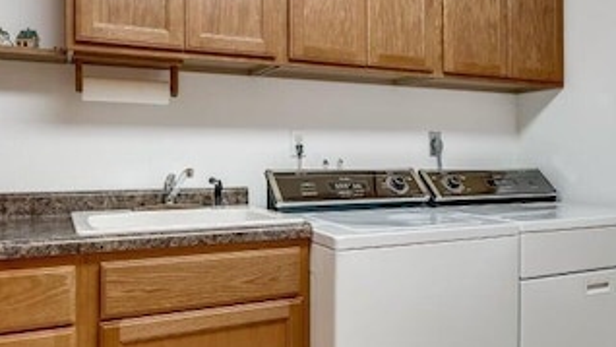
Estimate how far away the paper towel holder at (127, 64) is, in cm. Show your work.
Endpoints: (74, 74), (178, 79)
Actual span: about 36.8 cm
Span in pixels = sqrt((178 - 74)^2 + (79 - 74)^2) = 104 px
Focal length: about 570 px
Depth = focal length * actual span / span in pixels = 570 * 36.8 / 104 = 201.7 cm
